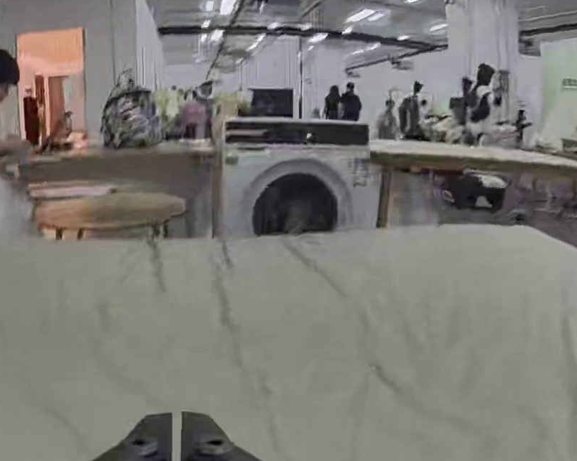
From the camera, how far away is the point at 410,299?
71.8cm

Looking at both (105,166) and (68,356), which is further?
(105,166)

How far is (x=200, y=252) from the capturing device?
83.6 centimetres

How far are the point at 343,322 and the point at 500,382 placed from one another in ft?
0.810

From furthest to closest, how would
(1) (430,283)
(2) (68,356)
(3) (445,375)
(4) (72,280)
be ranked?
(1) (430,283)
(4) (72,280)
(3) (445,375)
(2) (68,356)

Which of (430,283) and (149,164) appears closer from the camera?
(430,283)

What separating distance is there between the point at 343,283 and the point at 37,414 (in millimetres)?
564

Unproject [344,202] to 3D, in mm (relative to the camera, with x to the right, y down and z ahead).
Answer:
(230, -111, 1671)

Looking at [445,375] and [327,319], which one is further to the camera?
[327,319]

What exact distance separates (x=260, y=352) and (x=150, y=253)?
389 mm

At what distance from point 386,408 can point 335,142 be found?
1270mm

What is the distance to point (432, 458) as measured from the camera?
1.196 ft

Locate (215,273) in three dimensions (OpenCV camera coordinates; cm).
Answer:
(-13.1, 7.9, 72.9)

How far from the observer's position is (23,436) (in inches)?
11.17

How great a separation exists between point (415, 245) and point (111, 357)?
851 millimetres

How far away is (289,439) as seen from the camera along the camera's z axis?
0.369 meters

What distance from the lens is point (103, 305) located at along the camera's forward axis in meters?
0.547

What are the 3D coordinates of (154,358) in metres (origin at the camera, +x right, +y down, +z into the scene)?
(-0.153, 0.154, 0.451)

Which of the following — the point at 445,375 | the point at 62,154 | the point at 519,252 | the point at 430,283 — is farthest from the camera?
the point at 62,154

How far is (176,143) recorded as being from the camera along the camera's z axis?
1552 mm

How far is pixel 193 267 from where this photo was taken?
748 millimetres

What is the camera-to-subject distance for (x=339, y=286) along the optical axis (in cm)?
74.1

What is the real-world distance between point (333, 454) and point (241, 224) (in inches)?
50.42
